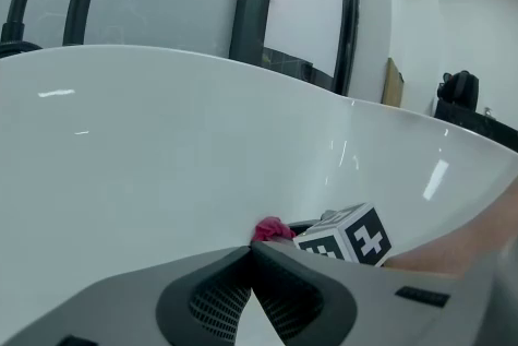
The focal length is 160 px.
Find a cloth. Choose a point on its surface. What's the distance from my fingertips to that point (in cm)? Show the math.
Where the fingertips would meet: pixel (258, 241), depth ~ 11.0 cm
Cloth: pixel (274, 229), depth ~ 27.2 cm
Ahead = object depth - fingertip depth = 27.2 - 11.0 = 16.2 cm
Right of the fingertips ~ 3.9 cm
Down from the fingertips ~ 5.8 cm
Distance = sqrt(ahead**2 + right**2 + down**2) = sqrt(16.2**2 + 3.9**2 + 5.8**2) = 17.6 cm
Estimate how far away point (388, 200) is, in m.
0.289
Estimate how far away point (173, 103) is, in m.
0.177
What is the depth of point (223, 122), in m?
0.216
